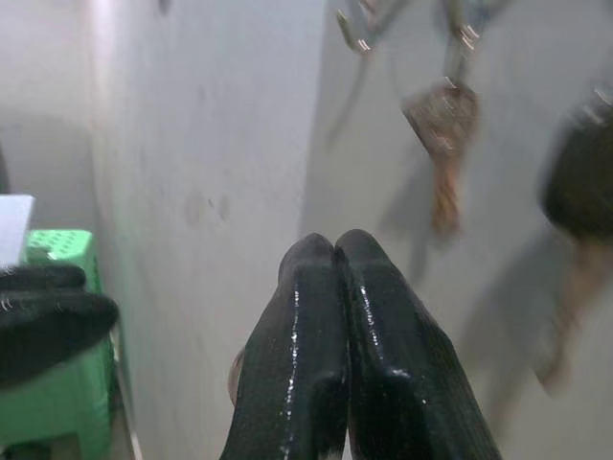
Given the bare hook at (360, 43) and the point at (477, 179), return the one farther from the camera. Reply in plain English. Farther: the bare hook at (360, 43)
Estimate depth: the point at (216, 19). Reply in plain English. The camera is 35.8 centimeters from the point at (216, 19).
I need the actual distance from the bare hook at (360, 43) to the point at (216, 19), not the on-screen one. Reply in plain English. My estimate is 23.0 centimeters.
Camera-to-point at (438, 46) range? Reply in plain English. It's 14.1 centimeters away.
how much further back is the point at (132, 393) compared to the point at (433, 164)
Reply in plain English. 81.2 centimeters.
What distance separates the point at (427, 271) from the point at (477, 179)? Reply in plain English. Approximately 4.0 centimeters.
